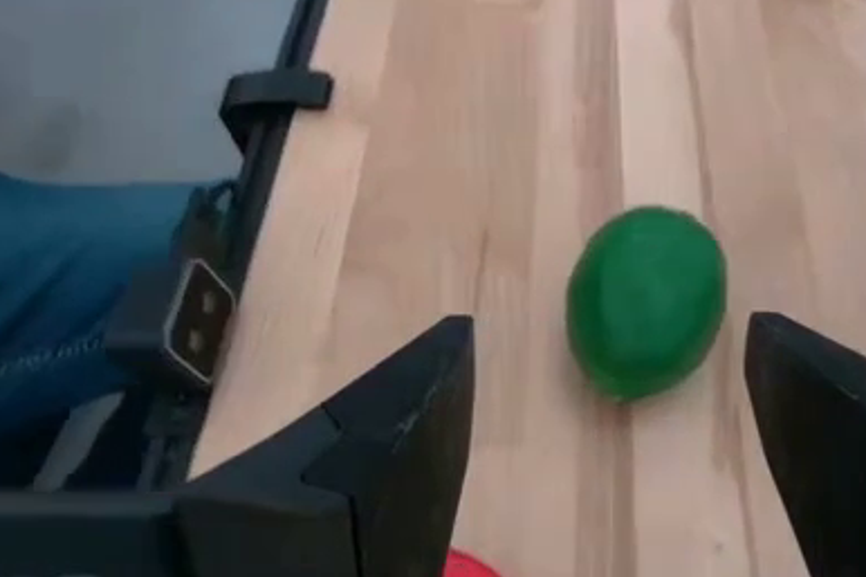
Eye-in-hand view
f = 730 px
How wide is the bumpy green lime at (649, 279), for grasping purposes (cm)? 6.5 centimetres.
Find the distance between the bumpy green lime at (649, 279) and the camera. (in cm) 29.4 centimetres.
